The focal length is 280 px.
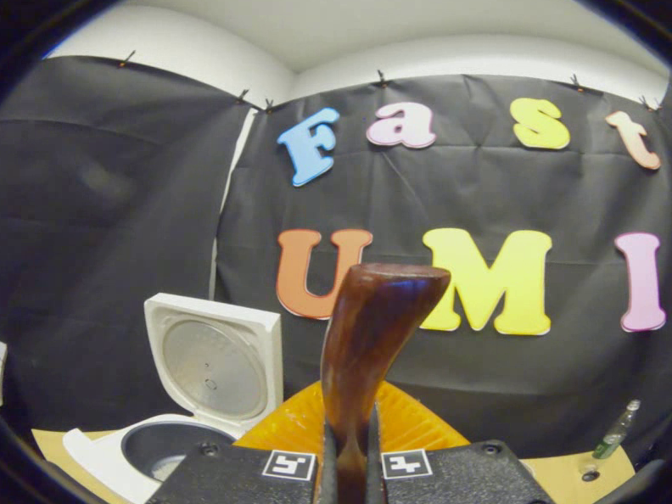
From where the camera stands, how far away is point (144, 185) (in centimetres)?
90.1

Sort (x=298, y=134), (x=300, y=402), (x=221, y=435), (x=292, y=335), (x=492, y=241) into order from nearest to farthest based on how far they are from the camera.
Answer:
(x=300, y=402) < (x=221, y=435) < (x=492, y=241) < (x=292, y=335) < (x=298, y=134)

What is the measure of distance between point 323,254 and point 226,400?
52.9 centimetres

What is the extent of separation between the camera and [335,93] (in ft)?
3.344

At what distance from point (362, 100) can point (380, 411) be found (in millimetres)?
1156

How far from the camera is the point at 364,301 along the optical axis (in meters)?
0.074

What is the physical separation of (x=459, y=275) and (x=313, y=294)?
403 millimetres

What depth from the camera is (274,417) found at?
0.097 m

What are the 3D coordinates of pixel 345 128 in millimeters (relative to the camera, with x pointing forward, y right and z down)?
(932, 32, -531)

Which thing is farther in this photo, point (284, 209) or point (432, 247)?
point (284, 209)

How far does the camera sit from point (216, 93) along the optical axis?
1.067m

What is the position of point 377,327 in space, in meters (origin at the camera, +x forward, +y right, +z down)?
(0.075, 0.012, 0.024)

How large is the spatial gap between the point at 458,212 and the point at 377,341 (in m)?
0.728

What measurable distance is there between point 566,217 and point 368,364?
0.799 metres

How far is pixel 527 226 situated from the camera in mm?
601

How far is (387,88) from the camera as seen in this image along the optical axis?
0.922 meters

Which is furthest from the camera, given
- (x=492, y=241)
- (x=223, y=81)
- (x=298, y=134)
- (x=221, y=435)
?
(x=223, y=81)

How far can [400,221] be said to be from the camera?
2.517 feet

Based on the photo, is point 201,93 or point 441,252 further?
point 201,93

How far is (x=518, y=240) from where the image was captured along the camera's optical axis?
60.4cm

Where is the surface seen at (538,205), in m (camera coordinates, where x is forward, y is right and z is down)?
(0.597, 0.562, -0.161)

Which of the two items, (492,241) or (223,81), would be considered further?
(223,81)

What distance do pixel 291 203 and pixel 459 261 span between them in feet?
1.839
